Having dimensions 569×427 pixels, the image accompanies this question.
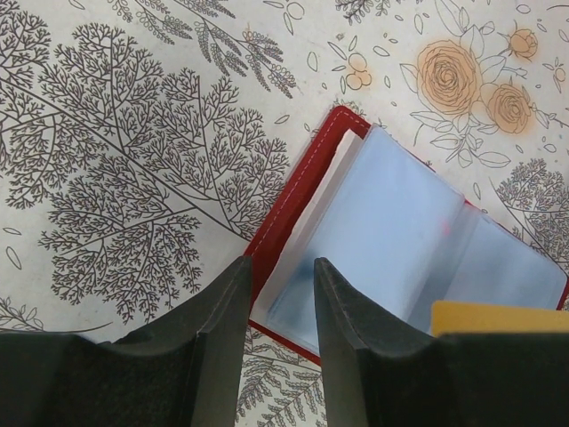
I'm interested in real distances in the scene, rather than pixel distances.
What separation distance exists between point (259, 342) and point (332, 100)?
11.3cm

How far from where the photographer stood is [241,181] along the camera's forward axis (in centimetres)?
16.3

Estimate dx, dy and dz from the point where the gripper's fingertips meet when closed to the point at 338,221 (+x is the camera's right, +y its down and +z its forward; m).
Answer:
(0.022, -0.017, 0.006)

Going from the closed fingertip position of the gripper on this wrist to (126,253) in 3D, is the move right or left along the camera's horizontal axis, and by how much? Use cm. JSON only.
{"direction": "left", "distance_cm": 6.1}

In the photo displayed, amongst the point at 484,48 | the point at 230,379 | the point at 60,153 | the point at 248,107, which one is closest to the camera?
the point at 230,379

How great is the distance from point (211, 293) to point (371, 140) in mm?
97

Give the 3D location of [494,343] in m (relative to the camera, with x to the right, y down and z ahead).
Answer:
(0.018, 0.011, 0.033)

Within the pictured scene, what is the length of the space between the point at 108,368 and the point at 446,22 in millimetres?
220

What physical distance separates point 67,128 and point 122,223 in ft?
0.136

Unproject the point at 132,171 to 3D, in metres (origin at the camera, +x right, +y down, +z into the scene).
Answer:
(-0.060, -0.017, 0.151)

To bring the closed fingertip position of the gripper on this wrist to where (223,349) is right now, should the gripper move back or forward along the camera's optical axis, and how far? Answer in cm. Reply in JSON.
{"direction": "back", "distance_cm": 6.8}

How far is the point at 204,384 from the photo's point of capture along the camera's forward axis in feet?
0.202

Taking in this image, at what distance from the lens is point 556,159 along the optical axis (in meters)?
0.210

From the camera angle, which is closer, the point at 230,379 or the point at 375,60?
the point at 230,379

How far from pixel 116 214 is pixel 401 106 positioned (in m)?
0.138

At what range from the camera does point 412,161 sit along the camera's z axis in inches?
6.71

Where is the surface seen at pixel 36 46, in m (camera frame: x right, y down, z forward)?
(-0.094, -0.063, 0.145)

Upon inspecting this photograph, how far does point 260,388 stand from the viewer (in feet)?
0.523

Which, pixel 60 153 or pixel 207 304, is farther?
pixel 60 153

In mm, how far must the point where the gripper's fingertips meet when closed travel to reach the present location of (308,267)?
11

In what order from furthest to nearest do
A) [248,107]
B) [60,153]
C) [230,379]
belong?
[248,107]
[60,153]
[230,379]

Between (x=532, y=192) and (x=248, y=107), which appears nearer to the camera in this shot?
(x=248, y=107)

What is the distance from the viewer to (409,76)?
0.188 m

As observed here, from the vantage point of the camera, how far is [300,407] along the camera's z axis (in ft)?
0.536

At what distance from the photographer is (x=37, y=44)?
14.5 centimetres

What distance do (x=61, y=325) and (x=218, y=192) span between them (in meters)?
0.077

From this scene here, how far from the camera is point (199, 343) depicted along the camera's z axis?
0.227 feet
